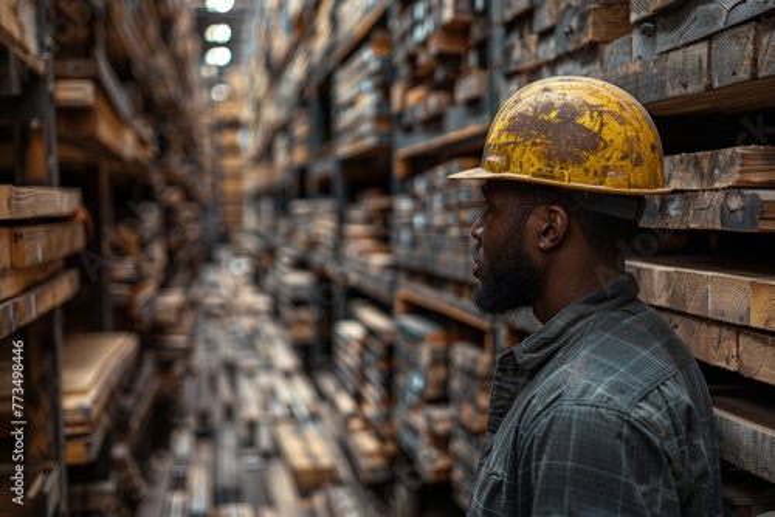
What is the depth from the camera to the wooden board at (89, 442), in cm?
364.5
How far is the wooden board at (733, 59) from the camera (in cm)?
188.2
